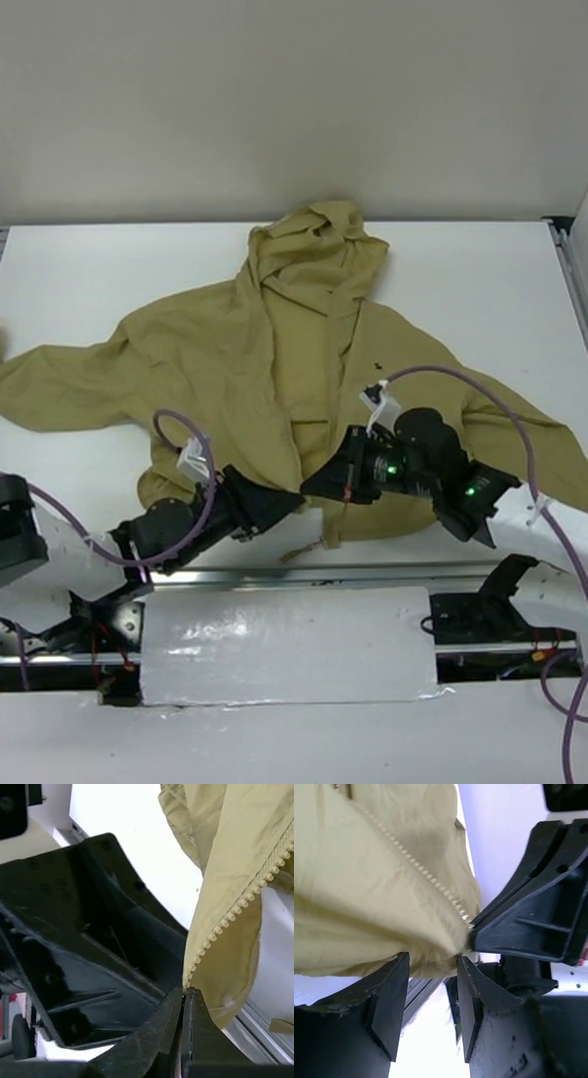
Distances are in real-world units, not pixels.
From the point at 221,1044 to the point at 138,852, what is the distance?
382 mm

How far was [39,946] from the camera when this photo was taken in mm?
198

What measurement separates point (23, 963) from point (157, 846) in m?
0.247

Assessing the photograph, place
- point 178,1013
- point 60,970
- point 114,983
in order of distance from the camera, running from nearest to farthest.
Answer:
1. point 178,1013
2. point 114,983
3. point 60,970

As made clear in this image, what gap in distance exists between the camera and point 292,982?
24.2cm

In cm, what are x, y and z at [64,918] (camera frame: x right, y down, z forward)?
(-4.0, -0.6, 19.3)

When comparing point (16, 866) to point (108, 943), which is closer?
point (16, 866)

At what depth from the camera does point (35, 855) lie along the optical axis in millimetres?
211

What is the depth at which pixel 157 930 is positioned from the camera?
0.202m

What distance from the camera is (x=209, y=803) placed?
0.883ft

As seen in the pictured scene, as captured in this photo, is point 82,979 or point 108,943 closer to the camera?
point 82,979

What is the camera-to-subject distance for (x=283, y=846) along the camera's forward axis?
132 mm

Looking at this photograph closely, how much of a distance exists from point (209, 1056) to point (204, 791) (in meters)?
0.234

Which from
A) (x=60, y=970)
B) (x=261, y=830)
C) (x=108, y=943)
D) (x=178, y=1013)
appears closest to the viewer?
(x=178, y=1013)

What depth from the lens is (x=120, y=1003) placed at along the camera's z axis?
178 millimetres

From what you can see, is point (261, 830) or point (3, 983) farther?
point (3, 983)

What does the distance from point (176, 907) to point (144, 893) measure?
0.161 m

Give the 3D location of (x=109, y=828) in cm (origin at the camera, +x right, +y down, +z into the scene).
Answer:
(-4.9, -13.8, 52.0)

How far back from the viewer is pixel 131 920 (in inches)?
8.41

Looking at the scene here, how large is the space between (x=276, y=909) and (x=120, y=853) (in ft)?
0.371

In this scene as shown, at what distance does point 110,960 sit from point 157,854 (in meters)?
0.250

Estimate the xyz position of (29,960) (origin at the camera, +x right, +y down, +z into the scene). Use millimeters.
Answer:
(-58, 15, 196)

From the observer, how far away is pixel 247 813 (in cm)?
15.8
